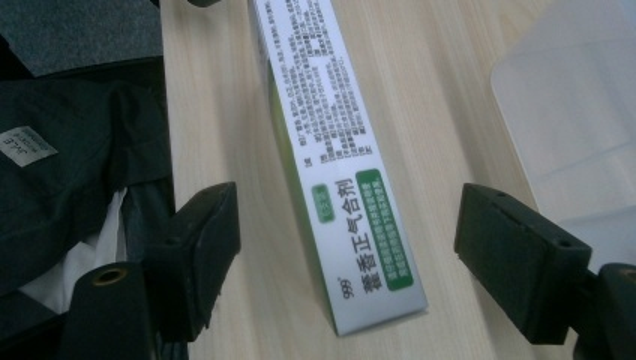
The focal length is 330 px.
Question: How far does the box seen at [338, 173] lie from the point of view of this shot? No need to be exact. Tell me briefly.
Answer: Maybe 10 cm.

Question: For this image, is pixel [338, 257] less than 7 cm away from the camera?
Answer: No

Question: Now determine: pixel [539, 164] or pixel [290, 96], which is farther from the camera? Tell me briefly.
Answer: It's pixel [539, 164].

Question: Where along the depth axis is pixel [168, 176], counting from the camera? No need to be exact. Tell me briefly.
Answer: It's about 28 cm away.

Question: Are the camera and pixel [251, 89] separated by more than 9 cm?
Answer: Yes

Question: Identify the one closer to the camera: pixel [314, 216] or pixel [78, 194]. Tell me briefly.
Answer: That's pixel [314, 216].

